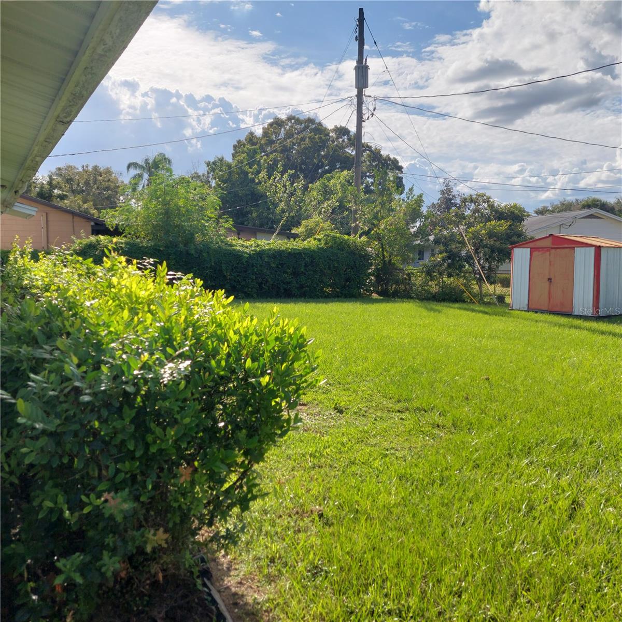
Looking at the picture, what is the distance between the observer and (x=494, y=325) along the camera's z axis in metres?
12.0

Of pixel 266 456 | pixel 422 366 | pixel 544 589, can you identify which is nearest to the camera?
pixel 544 589

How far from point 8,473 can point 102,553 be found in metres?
0.46

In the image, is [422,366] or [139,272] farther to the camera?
[422,366]

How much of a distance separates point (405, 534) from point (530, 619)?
0.81 metres

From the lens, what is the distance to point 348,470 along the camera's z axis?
394 centimetres

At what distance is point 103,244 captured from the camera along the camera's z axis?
15.6 metres

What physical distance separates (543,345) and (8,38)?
9057 mm

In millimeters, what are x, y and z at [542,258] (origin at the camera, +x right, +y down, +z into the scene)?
(6948, -1576, 15430)

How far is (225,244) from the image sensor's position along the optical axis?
59.3ft

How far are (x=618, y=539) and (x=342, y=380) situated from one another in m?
3.75

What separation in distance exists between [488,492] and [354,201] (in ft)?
59.9

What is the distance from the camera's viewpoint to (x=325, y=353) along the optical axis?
791 centimetres

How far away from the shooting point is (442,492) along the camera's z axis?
352 centimetres

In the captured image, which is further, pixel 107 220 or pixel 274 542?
pixel 107 220

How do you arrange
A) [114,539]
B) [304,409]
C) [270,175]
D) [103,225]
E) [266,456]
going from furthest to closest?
1. [270,175]
2. [103,225]
3. [304,409]
4. [266,456]
5. [114,539]

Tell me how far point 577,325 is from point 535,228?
58.7 feet

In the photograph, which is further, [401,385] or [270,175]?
[270,175]

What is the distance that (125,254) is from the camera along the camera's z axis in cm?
1577

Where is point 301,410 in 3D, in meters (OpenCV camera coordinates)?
(-0.10, 1.06, 5.48)

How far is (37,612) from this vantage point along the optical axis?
1.90 metres

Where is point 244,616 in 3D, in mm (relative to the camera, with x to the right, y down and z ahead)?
(-315, 1453, 2453)

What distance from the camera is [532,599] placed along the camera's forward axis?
250cm
